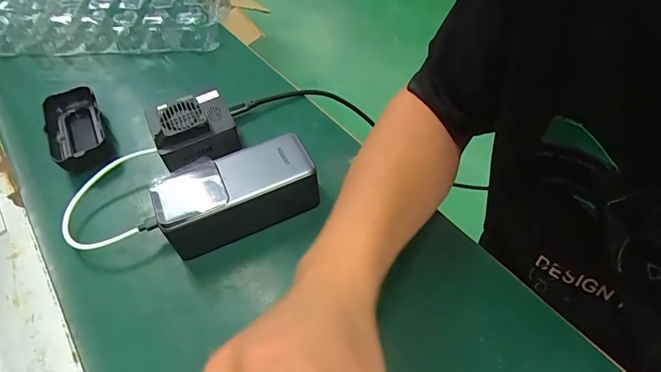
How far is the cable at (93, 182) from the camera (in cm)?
35.9
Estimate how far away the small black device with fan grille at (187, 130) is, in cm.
40.7
